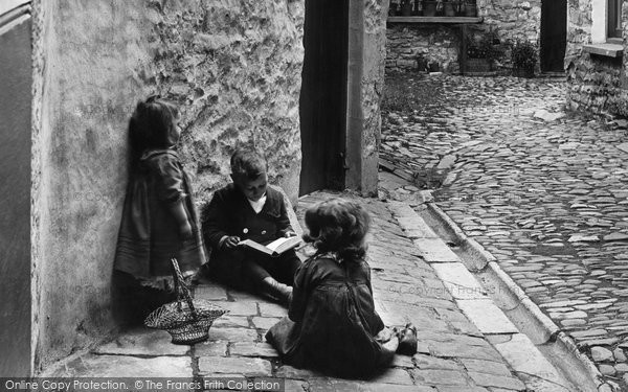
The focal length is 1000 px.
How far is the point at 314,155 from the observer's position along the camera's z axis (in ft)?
31.8

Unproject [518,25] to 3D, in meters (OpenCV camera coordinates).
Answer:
(4.42, -3.68, 21.48)

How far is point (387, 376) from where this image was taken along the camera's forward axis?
4.83 m

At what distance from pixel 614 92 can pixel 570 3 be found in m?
2.97

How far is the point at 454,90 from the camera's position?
1831cm

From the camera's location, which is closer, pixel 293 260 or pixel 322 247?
pixel 322 247

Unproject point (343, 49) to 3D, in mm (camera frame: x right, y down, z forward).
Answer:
(296, -1453, 9875)

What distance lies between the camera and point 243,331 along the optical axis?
5133 millimetres

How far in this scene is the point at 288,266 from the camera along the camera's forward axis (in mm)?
5941

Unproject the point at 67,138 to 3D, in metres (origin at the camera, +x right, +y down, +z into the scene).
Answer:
(-1.09, -0.25, 4.41)

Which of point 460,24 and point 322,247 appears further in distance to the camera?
point 460,24

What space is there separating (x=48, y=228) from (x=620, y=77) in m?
11.5

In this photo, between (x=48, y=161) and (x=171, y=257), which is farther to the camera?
(x=171, y=257)

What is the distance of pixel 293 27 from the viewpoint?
25.3 ft

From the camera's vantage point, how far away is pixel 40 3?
385 cm

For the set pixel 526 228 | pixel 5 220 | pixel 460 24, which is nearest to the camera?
pixel 5 220

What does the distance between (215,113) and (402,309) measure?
1.70m

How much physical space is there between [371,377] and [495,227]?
4.72 m

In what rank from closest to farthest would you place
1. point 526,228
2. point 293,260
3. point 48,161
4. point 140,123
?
point 48,161 → point 140,123 → point 293,260 → point 526,228

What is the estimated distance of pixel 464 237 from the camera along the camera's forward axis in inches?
351

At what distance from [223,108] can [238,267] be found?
1073mm

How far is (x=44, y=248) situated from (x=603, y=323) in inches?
150

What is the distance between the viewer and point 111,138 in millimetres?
4797
